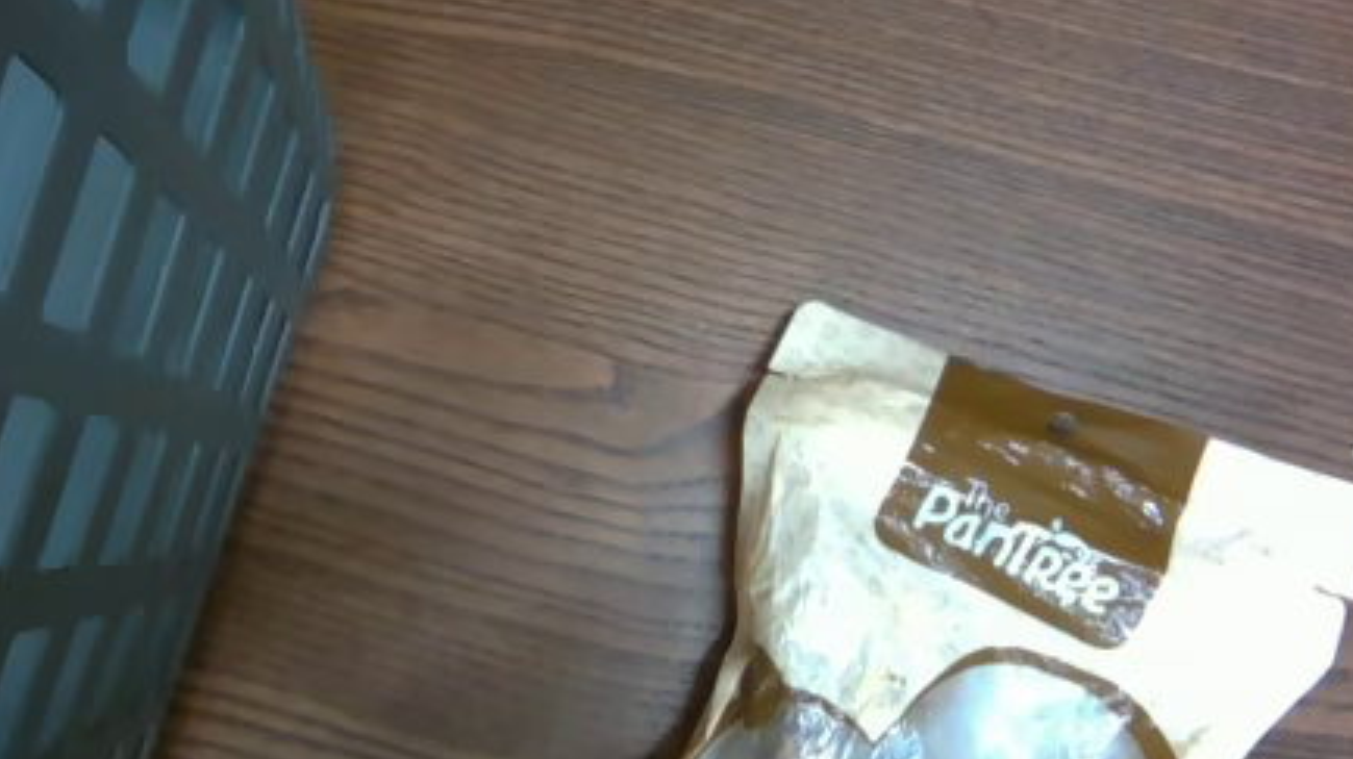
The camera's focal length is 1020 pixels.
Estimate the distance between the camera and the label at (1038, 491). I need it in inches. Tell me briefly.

About 10.3 inches from the camera.

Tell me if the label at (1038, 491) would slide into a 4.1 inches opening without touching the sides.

Yes

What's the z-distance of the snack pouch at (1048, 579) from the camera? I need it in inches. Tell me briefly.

Maybe 10.2 inches.

